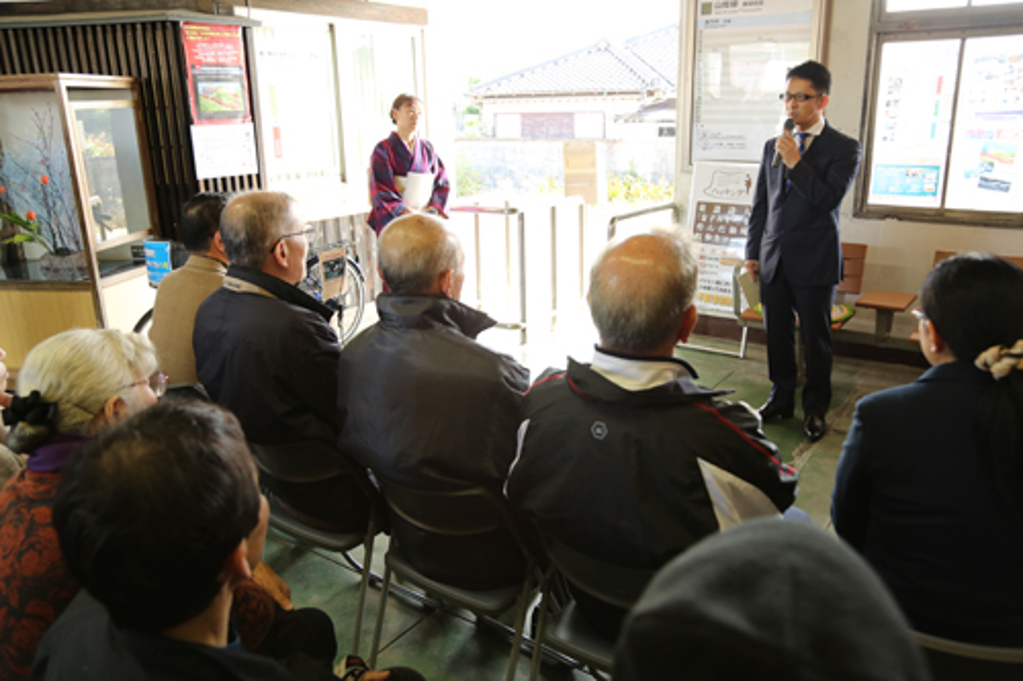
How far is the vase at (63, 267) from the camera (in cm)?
393.6
